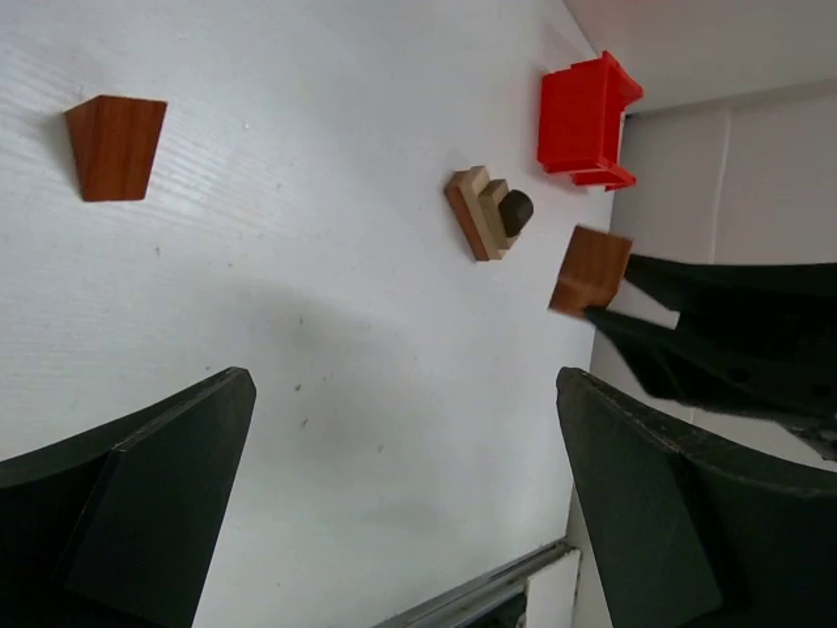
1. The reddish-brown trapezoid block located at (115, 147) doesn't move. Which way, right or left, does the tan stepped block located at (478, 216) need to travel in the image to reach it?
left
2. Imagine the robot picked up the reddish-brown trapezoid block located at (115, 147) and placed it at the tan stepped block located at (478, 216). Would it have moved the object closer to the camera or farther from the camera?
farther
